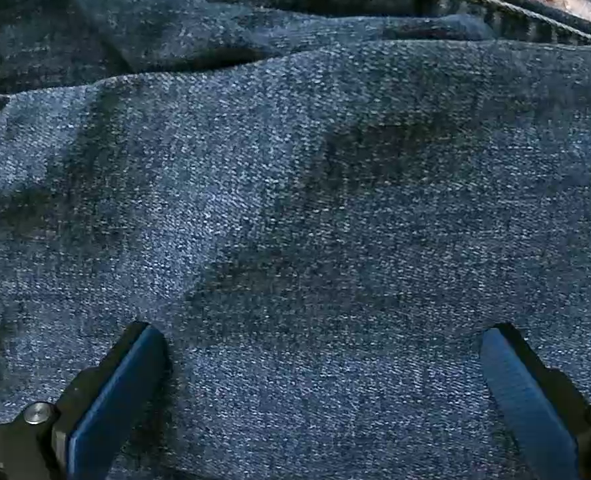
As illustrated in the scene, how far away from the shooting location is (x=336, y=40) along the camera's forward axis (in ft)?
0.326

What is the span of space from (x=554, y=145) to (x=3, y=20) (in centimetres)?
17.5

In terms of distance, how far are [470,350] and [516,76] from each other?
7.4cm

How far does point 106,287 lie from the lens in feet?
0.351

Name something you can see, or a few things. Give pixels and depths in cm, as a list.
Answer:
- blue jeans (357,192): 9.9 cm

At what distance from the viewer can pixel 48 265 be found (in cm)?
10.8

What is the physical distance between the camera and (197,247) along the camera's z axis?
102 millimetres

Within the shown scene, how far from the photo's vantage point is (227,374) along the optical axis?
10.5 cm

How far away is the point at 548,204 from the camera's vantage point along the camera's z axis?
0.318 feet

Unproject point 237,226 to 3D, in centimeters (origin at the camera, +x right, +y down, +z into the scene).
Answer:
(-1.4, -0.3, 10.0)

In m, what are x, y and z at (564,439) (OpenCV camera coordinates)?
(0.050, 0.039, 0.061)

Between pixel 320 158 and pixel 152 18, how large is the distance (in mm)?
64

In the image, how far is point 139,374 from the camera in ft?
0.304

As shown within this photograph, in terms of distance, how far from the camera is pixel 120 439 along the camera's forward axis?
0.260ft

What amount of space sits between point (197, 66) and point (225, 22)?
0.048 feet
